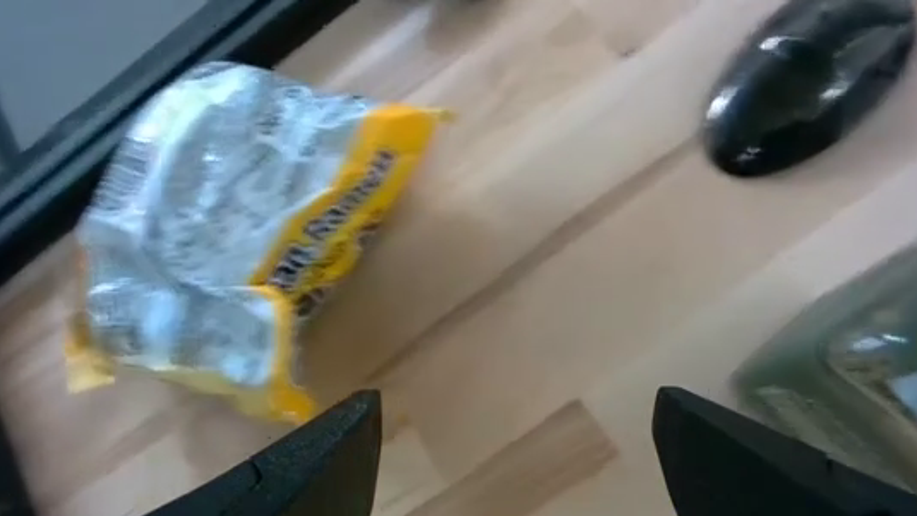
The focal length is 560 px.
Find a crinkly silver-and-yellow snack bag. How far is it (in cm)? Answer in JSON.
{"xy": [240, 258], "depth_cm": 15.9}
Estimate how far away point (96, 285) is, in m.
0.172
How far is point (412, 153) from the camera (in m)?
0.170
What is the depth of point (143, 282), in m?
0.165
